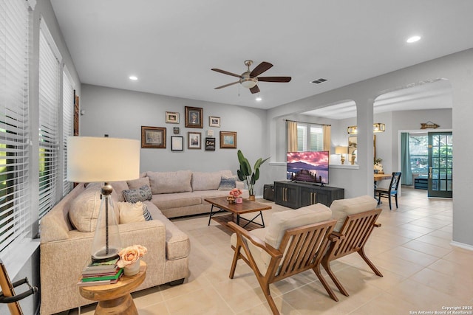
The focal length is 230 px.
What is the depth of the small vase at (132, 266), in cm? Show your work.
Edges: (123, 273), (140, 264)
True size ≈ 12.0 cm
Size in pixels = sqrt((140 - 123)^2 + (273 - 264)^2) = 19 px
Depth = focal length * true size / size in pixels = 230 * 12.0 / 19 = 145.3 cm
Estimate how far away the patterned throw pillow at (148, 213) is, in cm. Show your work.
Edges: (143, 204), (149, 220)
True size ≈ 19.1 cm
Size in pixels = sqrt((149 - 143)^2 + (220 - 204)^2) = 17 px
Depth = focal length * true size / size in pixels = 230 * 19.1 / 17 = 258.4 cm
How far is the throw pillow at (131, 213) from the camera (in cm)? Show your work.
Edges: (118, 213), (143, 213)
True size ≈ 24.5 cm
Size in pixels = 143 - 118 = 25 px
Depth = focal length * true size / size in pixels = 230 * 24.5 / 25 = 225.4 cm
